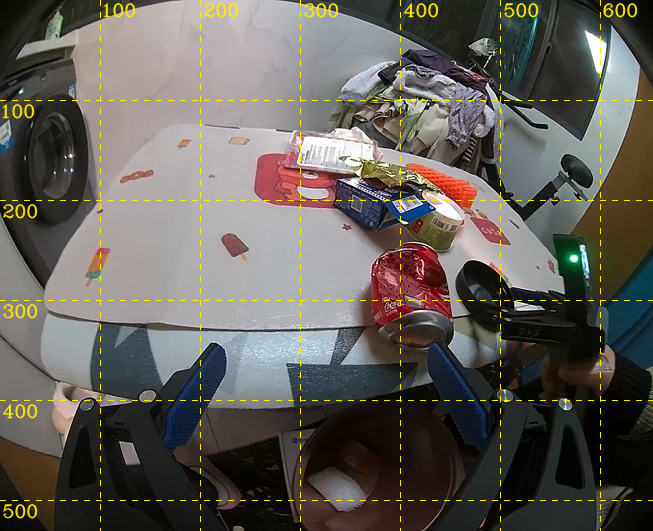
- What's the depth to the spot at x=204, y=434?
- 48.3 centimetres
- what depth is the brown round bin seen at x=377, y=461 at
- 42.9 centimetres
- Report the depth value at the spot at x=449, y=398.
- 8.5 centimetres
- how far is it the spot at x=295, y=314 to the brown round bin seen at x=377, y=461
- 46.1 centimetres
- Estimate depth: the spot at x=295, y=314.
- 21.7 centimetres
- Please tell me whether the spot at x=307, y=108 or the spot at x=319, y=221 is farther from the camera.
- the spot at x=307, y=108
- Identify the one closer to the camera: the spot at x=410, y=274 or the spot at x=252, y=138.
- the spot at x=410, y=274
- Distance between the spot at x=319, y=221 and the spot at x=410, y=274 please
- 13.7 centimetres
